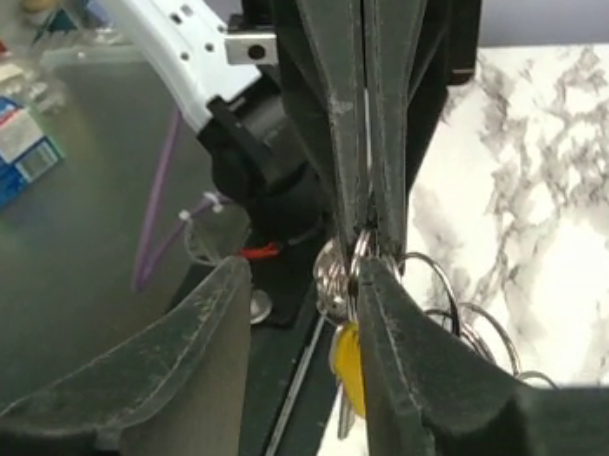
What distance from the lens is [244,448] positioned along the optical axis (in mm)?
469

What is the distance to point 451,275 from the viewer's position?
1.671ft

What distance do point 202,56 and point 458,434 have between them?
0.45 meters

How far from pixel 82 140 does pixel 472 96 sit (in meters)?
0.44

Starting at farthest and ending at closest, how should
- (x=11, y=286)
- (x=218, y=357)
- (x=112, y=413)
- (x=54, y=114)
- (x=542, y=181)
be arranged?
1. (x=54, y=114)
2. (x=11, y=286)
3. (x=542, y=181)
4. (x=218, y=357)
5. (x=112, y=413)

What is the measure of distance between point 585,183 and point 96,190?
1.545 ft

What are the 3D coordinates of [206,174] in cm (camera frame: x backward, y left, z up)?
(-67.3, 9.6, 5.3)

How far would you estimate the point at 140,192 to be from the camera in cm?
68.5

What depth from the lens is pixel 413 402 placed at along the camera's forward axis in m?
0.07

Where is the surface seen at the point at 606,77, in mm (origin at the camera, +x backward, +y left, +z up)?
(-601, -274, 136)

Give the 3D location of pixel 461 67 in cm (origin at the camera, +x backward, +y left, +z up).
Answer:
(-20.6, -4.8, 4.9)

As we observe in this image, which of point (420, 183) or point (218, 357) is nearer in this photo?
point (218, 357)

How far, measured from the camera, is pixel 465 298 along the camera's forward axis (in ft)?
1.62

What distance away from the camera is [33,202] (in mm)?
727

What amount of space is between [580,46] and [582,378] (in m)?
0.36

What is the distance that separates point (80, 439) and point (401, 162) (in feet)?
0.38

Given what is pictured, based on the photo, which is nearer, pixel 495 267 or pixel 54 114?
pixel 495 267

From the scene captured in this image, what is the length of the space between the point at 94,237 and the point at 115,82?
271 mm

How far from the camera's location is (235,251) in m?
0.59

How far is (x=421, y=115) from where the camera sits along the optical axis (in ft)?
0.65

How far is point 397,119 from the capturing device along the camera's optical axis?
0.15m

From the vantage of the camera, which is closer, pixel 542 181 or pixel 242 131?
pixel 242 131

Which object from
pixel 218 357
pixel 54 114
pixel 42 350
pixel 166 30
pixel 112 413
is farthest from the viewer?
pixel 54 114
